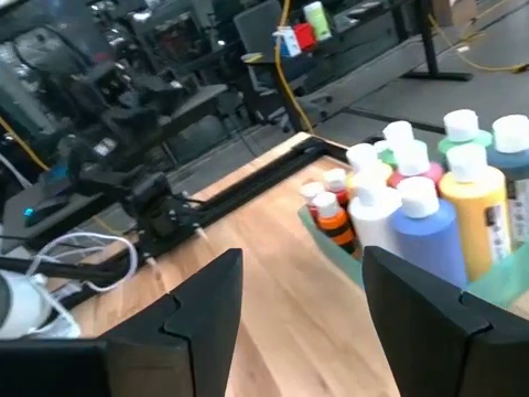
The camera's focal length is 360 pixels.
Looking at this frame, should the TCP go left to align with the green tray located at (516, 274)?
No.

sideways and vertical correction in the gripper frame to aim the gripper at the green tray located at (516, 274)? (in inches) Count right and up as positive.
[8.3, -4.9]

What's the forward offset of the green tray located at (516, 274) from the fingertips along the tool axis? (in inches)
7.3

